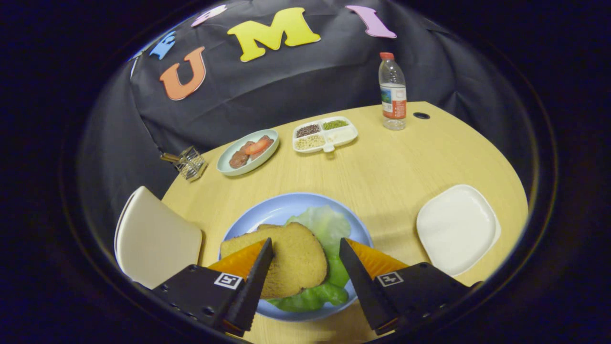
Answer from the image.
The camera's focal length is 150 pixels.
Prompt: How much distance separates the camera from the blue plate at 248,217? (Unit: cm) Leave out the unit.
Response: 20.6

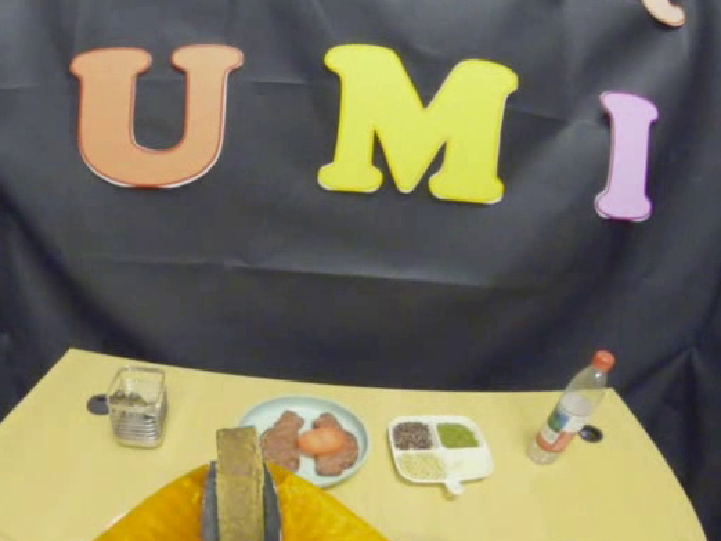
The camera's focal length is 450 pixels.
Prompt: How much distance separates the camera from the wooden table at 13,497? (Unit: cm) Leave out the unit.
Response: 35.5

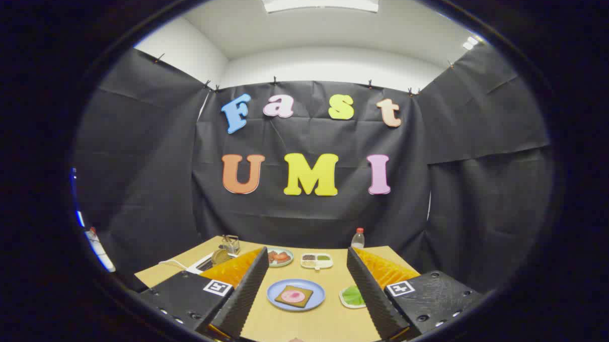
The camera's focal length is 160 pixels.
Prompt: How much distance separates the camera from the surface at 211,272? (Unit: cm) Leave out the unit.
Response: 7.8

